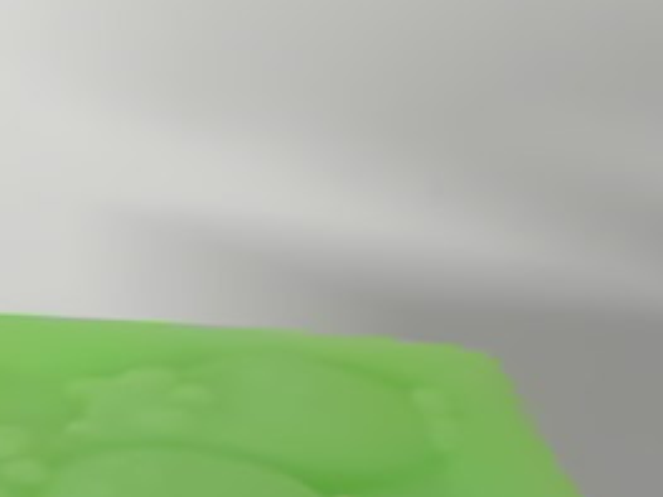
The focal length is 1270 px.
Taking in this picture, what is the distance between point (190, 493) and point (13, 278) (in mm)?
109

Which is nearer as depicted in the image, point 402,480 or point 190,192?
point 402,480

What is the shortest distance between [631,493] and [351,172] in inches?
2.60

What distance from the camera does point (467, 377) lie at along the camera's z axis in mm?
107

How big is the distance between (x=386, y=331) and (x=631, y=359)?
0.120ft

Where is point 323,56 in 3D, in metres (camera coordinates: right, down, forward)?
(-0.001, -0.026, 0.181)

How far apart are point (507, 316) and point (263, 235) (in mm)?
38

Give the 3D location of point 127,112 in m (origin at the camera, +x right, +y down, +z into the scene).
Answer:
(-0.029, -0.019, 0.180)

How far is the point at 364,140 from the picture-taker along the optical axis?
0.184 meters

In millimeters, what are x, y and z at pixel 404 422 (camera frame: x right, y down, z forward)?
(6, 13, 97)

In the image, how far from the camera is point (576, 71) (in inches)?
7.28

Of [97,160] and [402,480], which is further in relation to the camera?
[97,160]

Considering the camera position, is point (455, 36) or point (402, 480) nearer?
point (402, 480)

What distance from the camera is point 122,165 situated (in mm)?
182

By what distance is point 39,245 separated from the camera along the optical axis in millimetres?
183

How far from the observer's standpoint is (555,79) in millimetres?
185

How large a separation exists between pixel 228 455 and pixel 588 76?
11.3 cm

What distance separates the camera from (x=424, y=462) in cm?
9.1

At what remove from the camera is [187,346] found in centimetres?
10.4

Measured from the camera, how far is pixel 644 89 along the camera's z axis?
18.6 cm

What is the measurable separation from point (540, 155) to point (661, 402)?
4.2 centimetres
